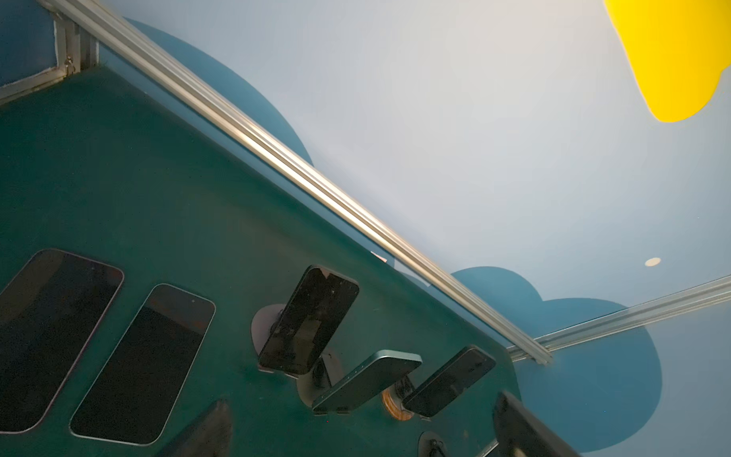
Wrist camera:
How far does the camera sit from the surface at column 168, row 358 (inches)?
About 10.7 in
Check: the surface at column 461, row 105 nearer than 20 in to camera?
Yes
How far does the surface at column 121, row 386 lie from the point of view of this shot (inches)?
About 9.4 in
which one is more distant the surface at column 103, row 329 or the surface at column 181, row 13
The surface at column 181, row 13
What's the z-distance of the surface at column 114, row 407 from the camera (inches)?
About 9.0 in
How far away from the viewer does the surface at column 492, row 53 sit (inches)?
About 15.2 in
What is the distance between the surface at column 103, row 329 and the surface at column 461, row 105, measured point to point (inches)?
About 20.4 in
